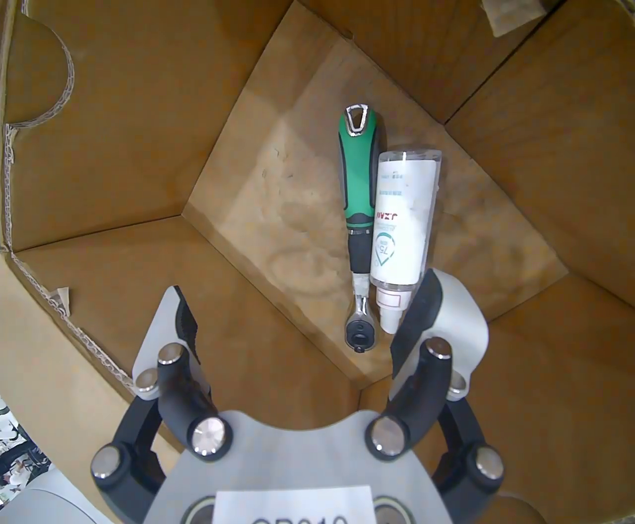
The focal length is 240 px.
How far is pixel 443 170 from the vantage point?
17.9 cm

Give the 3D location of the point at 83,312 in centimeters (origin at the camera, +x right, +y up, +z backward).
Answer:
(-15.2, -3.7, -15.0)

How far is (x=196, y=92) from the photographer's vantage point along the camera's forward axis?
0.172 meters

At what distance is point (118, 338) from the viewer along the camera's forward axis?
154 mm

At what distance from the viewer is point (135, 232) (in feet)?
0.717

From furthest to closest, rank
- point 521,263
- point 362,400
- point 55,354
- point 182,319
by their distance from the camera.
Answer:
point 362,400, point 521,263, point 55,354, point 182,319

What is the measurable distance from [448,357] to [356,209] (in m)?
0.136

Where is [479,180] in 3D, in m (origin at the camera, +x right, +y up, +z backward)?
(0.123, 0.056, -0.174)

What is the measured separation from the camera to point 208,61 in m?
0.160

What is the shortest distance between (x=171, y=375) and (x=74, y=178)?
6.34 inches

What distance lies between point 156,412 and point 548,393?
189 millimetres

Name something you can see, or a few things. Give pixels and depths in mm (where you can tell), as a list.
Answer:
- clear bottle (403, 217)
- green-handled ratchet (357, 188): 181 mm

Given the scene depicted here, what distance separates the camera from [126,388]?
136mm

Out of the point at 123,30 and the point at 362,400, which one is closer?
the point at 123,30

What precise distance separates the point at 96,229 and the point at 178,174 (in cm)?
8.2

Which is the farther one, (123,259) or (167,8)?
(123,259)

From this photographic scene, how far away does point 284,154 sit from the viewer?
212mm

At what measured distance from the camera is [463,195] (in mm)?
180
